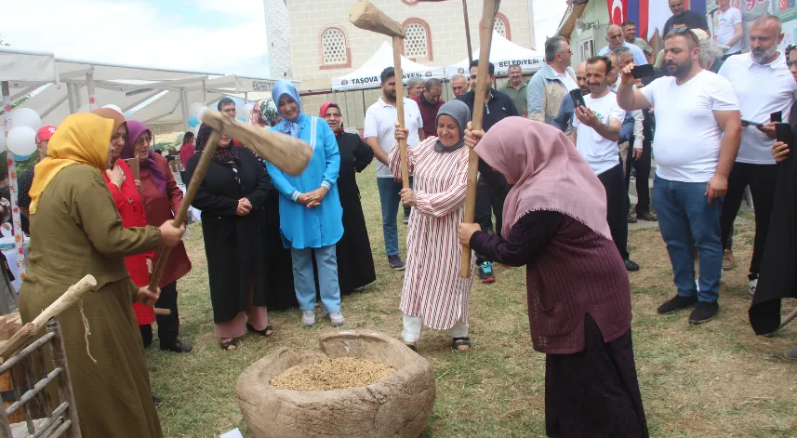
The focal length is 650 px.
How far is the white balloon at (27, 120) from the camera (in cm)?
659.8
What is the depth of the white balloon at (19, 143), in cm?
605.9
